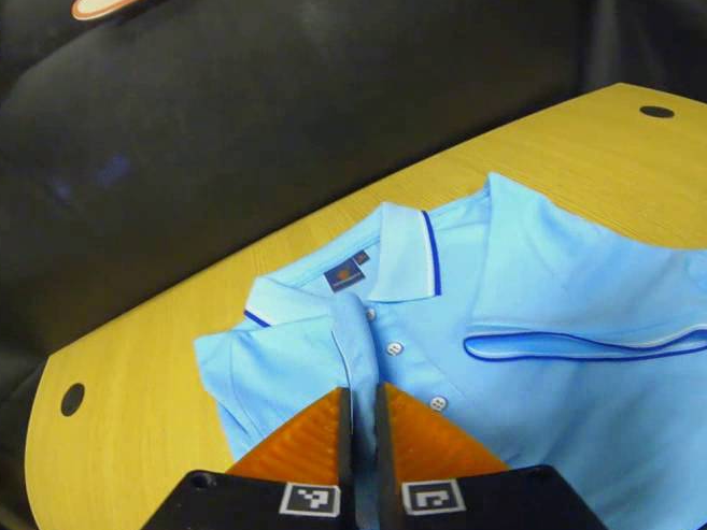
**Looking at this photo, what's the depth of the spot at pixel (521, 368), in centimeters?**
Estimated at 14.6 centimeters.

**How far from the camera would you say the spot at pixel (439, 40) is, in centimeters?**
Depth: 29.2 centimeters.

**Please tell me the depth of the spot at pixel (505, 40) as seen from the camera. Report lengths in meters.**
Looks like 0.317 meters.

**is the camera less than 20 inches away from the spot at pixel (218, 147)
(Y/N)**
Y

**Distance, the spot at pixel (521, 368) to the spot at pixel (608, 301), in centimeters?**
Close to 6.3 centimeters.

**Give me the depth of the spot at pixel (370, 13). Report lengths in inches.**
Approximately 10.0 inches.

